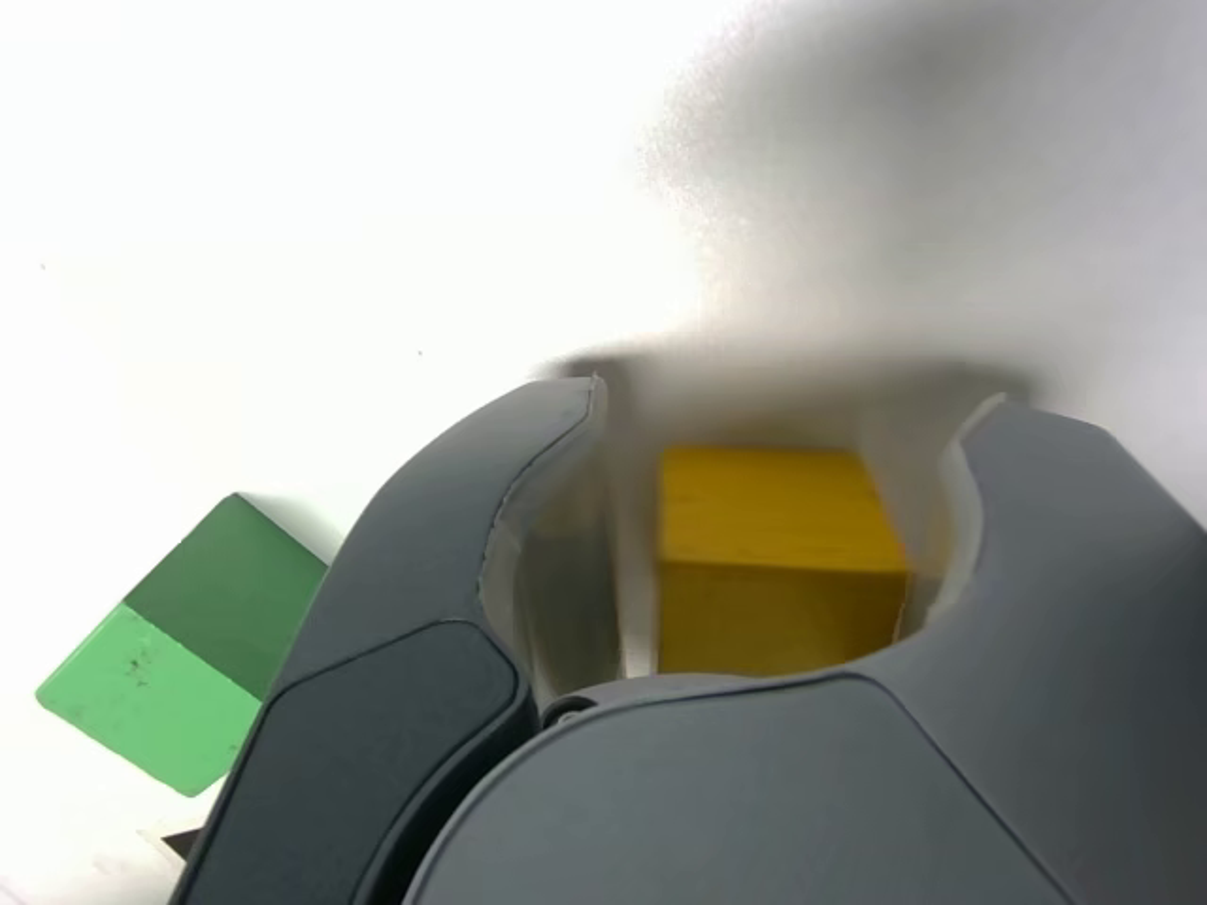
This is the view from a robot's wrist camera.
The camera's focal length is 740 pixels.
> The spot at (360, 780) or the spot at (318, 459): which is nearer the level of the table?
The spot at (318, 459)
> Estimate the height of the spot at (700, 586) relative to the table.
Approx. 4.0 cm
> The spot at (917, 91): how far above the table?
Approx. 0.0 cm
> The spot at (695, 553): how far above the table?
Approx. 3.8 cm
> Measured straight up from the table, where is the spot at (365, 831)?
Approx. 10.1 cm
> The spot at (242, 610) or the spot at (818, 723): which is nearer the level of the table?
The spot at (242, 610)
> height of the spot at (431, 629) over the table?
Approx. 8.1 cm
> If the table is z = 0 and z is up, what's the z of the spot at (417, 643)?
Approx. 8.3 cm
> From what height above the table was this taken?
Approx. 13.6 cm
